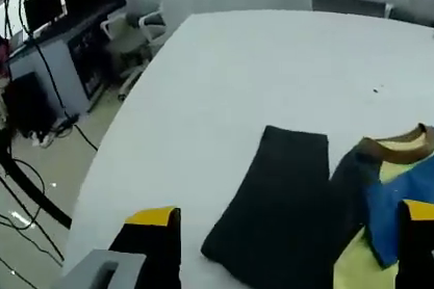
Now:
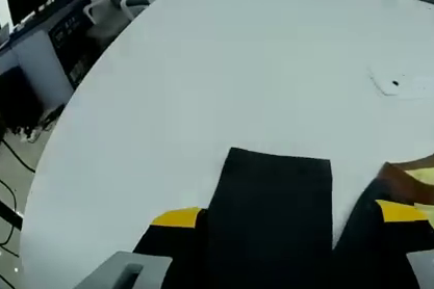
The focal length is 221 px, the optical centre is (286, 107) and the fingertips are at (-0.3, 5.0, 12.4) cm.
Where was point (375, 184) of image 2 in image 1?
[355, 148]
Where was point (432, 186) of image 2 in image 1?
[396, 151]
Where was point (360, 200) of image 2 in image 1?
[347, 155]
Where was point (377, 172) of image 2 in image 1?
[357, 142]
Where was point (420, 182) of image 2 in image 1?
[387, 148]
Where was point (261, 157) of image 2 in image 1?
[284, 133]
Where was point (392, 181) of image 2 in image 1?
[367, 146]
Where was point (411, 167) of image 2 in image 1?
[383, 141]
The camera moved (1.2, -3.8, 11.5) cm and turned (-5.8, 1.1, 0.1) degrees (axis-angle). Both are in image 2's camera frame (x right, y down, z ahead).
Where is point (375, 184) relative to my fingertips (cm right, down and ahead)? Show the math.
In image 1: (355, 148)
Lens distortion: too large to triangulate
Depth ≈ 16.1 cm
Right of the camera ≈ 7.2 cm
Down from the camera ≈ 6.2 cm
From the fingertips = (right, down, depth) - fingertips = (7.2, 6.2, 16.1) - (-0.3, 5.0, 12.4) = (7.5, 1.2, 3.7) cm
Would closing now pinch that exact spot? no
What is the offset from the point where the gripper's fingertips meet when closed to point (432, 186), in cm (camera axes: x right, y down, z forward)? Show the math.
In image 1: (396, 151)
Lens distortion: too large to triangulate
Depth ≈ 15.2 cm
Right of the camera ≈ 12.7 cm
Down from the camera ≈ 6.8 cm
From the fingertips = (right, down, depth) - fingertips = (12.7, 6.8, 15.2) - (-0.3, 5.0, 12.4) = (13.0, 1.8, 2.8) cm
Would closing now pinch that exact spot? no
